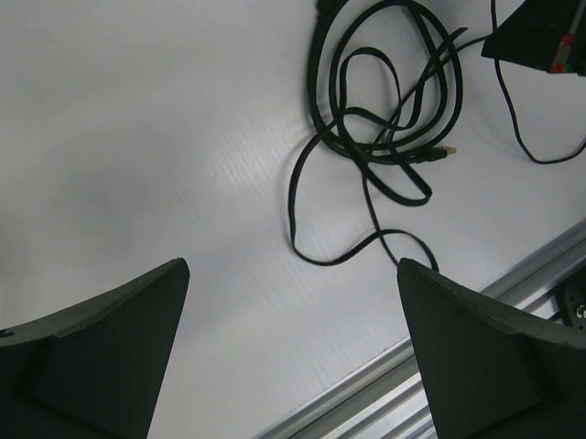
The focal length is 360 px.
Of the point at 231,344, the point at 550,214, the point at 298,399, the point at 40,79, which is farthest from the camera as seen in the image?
the point at 550,214

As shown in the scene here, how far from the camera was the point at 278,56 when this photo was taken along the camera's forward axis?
267mm

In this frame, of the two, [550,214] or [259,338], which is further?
[550,214]

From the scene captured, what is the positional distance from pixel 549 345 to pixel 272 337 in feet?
0.840

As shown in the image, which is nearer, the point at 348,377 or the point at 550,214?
the point at 348,377

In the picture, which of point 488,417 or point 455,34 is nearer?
point 488,417

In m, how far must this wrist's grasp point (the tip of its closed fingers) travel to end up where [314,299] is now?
0.162

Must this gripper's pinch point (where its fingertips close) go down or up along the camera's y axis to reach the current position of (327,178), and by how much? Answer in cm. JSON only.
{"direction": "up", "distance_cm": 5.5}

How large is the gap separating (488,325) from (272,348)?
0.243 metres

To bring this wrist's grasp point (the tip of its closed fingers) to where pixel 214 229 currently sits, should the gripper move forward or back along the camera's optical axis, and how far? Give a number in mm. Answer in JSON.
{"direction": "forward", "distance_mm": 123}

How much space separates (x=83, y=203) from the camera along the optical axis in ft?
0.808

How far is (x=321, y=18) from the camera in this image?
270 mm

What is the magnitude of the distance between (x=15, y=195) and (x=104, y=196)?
0.178 feet

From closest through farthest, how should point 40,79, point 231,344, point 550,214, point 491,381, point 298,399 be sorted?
point 491,381 → point 40,79 → point 231,344 → point 298,399 → point 550,214

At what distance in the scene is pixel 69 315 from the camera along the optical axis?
0.283 ft

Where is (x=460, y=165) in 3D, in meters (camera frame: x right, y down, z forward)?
(0.149, -0.054, 0.323)

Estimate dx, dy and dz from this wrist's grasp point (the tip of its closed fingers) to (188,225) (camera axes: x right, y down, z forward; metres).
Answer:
(-0.078, -0.017, 0.118)

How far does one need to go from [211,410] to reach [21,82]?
0.274 m

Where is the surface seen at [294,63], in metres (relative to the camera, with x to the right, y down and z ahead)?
(-0.001, -0.122, 0.270)

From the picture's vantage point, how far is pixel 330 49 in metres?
0.276

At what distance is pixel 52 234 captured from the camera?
0.244 m

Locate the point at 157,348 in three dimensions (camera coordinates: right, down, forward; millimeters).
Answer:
(-45, 40, 117)

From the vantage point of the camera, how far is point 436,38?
0.979ft

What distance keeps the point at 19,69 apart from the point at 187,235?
0.149 meters

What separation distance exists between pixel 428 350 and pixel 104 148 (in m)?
0.236

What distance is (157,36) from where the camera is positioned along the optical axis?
24.4 cm

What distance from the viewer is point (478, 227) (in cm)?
34.0
